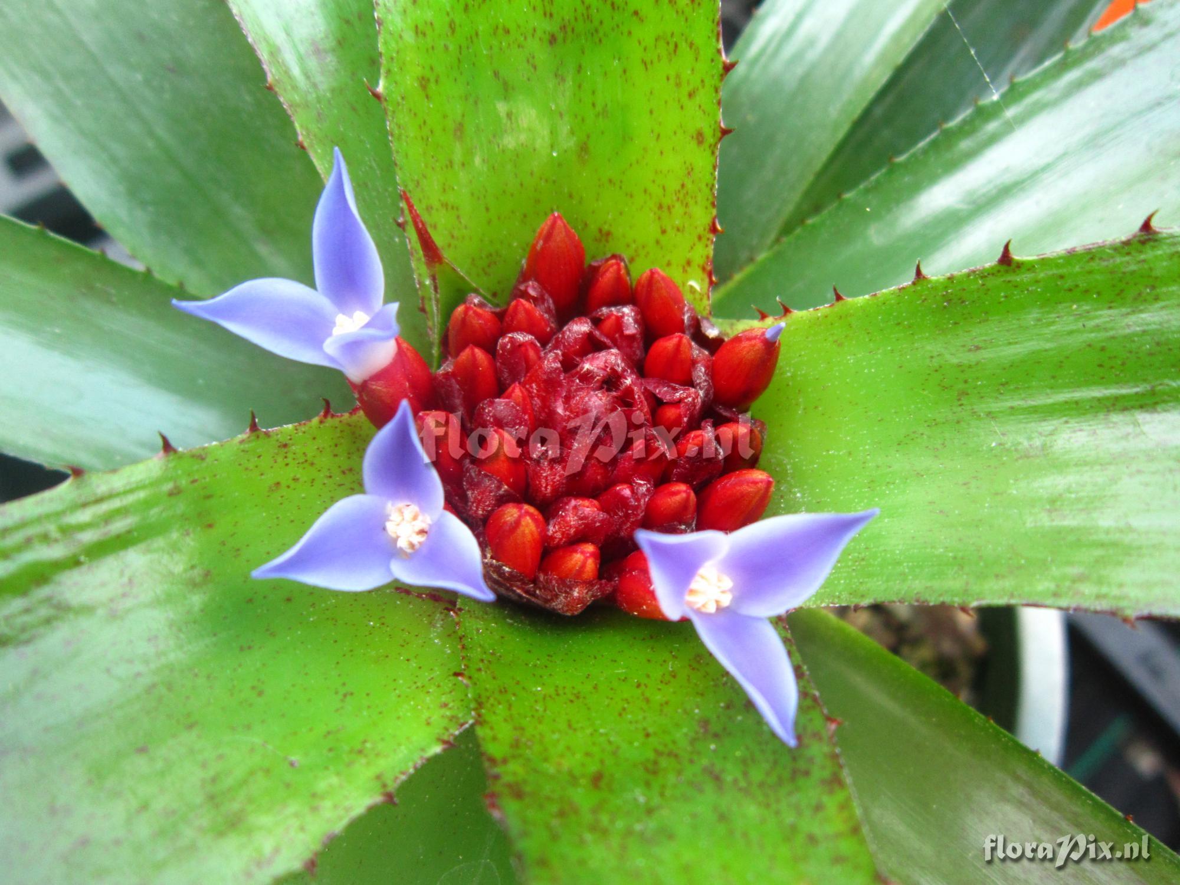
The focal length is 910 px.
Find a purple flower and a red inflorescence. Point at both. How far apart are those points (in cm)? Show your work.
Purple flower: at (748, 595), depth: about 8.6 cm
Red inflorescence: at (587, 425), depth: about 10.2 cm
Offset in the image plane: about 2.2 cm
Depth offset = 10.2 - 8.6 = 1.6 cm
Distance = sqrt(offset in the image plane^2 + depth offset^2) = sqrt(2.2^2 + 1.6^2) = 2.7 cm
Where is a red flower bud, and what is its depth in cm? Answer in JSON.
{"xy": [557, 263], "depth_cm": 11.5}
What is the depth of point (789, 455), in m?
0.113
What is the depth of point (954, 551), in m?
0.098
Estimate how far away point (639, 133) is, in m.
0.117
